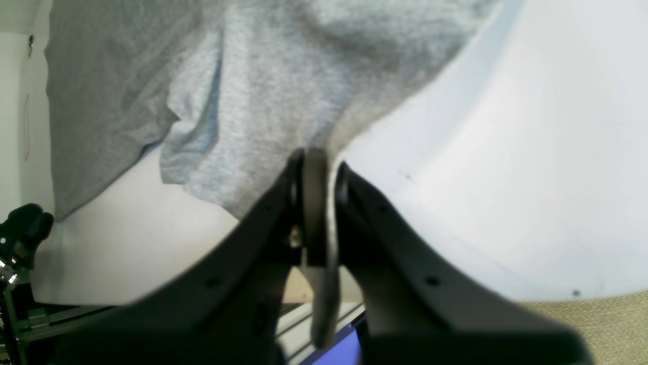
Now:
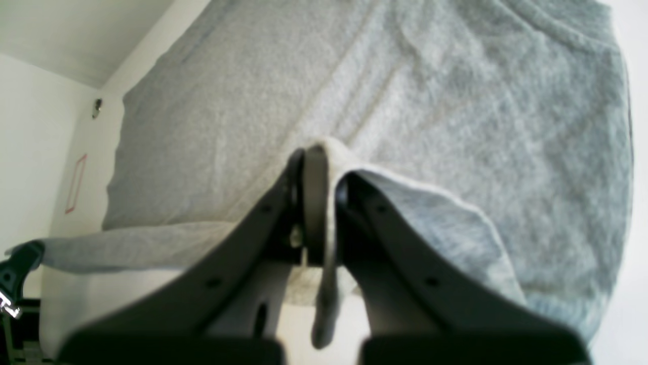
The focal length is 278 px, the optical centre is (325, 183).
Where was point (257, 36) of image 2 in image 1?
out of view
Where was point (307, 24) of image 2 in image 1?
out of view
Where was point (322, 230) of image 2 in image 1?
moved
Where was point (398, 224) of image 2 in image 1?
on the gripper
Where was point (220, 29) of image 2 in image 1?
out of view
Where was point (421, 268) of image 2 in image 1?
on the gripper
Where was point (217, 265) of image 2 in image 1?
on the gripper
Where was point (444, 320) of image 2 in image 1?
on the gripper
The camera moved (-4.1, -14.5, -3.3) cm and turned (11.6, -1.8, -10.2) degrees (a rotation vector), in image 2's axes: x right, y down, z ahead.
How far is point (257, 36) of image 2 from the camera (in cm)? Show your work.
Match in image 1: out of view, so can't triangulate
Depth ≈ 35.6 cm
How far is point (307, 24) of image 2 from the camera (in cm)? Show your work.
Match in image 1: out of view, so can't triangulate
Depth ≈ 30.3 cm
